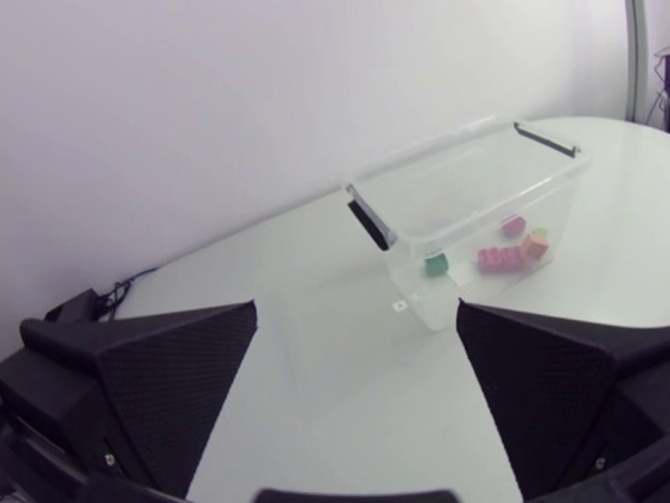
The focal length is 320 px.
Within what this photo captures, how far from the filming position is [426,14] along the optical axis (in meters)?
0.53

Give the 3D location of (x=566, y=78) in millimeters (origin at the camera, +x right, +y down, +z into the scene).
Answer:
(738, -543, 700)

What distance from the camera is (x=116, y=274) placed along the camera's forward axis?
0.68 m

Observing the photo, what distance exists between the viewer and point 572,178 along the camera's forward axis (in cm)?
27.7

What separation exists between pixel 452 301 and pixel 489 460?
189 millimetres

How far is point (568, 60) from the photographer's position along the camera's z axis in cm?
66.2

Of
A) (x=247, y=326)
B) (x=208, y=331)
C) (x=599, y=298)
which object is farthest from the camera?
(x=599, y=298)

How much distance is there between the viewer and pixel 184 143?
56.6cm

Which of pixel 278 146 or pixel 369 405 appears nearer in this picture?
pixel 369 405

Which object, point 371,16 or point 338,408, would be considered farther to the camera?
point 371,16

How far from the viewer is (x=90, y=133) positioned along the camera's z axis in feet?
1.57

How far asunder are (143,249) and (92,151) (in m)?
0.27

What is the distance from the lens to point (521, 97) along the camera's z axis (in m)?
0.71

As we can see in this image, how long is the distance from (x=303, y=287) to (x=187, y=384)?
17.69 inches

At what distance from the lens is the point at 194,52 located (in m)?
0.47

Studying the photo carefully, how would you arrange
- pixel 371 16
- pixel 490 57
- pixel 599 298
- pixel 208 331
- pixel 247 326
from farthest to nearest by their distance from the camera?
pixel 490 57 → pixel 371 16 → pixel 599 298 → pixel 247 326 → pixel 208 331

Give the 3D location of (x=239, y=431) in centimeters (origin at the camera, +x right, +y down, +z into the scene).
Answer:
(-12.5, 23.2, 34.9)

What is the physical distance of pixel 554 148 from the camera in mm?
327

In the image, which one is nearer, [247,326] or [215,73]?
[247,326]

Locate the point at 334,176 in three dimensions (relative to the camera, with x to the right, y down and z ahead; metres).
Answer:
(-0.002, -0.170, 0.709)

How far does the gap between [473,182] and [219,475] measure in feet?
1.80

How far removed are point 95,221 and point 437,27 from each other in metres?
0.90

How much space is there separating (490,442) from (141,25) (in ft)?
2.69
